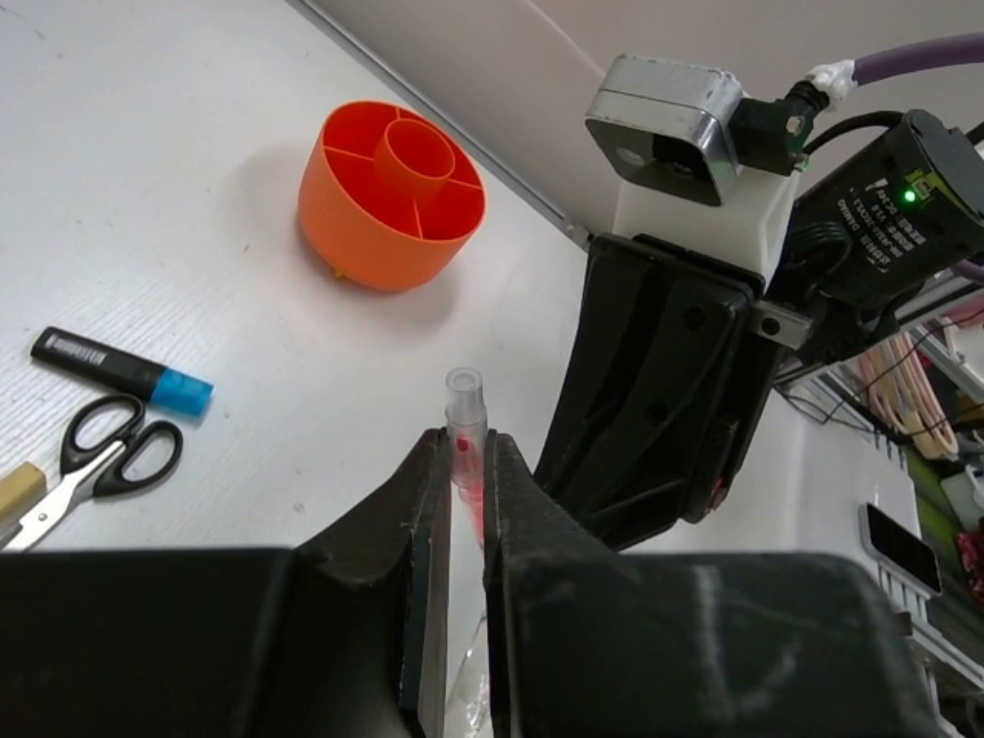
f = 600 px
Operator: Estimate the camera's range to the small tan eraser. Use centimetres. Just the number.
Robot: 32.4
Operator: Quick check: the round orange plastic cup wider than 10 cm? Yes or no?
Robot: Yes
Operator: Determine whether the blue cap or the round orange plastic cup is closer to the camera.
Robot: blue cap
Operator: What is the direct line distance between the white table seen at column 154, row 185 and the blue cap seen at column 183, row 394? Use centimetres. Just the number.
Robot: 19.1
